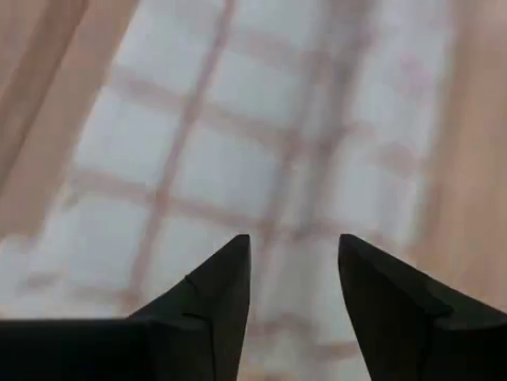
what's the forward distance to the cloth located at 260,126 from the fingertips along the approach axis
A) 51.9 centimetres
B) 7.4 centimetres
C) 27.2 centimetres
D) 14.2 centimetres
D

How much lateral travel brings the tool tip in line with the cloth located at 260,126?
1.5 centimetres left.

